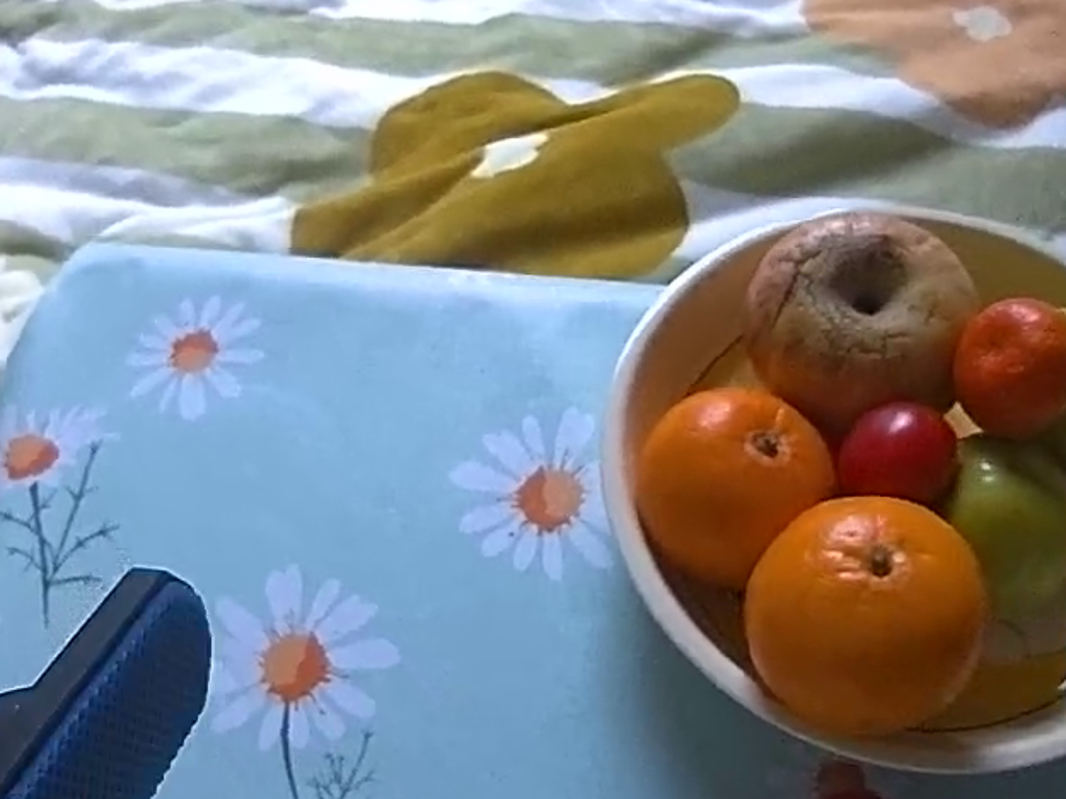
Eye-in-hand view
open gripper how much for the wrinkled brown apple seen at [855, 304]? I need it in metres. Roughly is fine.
about 0.07m
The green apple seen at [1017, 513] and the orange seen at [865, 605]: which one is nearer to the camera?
the orange
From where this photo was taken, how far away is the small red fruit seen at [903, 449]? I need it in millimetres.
about 272mm
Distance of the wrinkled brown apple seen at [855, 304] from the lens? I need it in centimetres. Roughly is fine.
about 30cm
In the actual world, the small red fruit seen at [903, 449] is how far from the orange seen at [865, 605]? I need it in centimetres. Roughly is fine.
about 6cm
